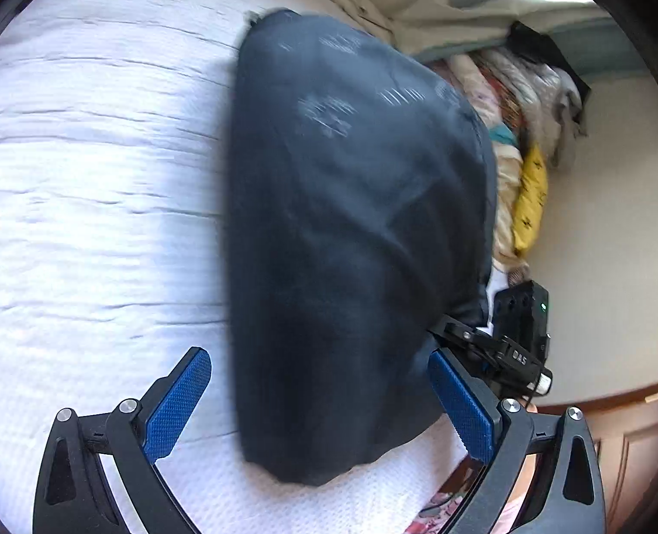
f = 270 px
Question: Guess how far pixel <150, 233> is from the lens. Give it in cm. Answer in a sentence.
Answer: Pixel <150, 233> appears at a camera distance of 14.1 cm.

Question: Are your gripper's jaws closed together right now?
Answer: No, they're apart.

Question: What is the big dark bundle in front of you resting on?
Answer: It is resting on a white, textured bed-like surface.

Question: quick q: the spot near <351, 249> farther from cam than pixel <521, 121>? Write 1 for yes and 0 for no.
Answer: 0

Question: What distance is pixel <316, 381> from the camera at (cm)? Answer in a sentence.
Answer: The camera is separated from pixel <316, 381> by 12.0 cm.

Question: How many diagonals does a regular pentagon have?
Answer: A regular pentagon has five diagonals.

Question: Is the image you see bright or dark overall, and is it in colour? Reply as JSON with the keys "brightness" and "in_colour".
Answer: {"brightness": "bright", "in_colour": true}

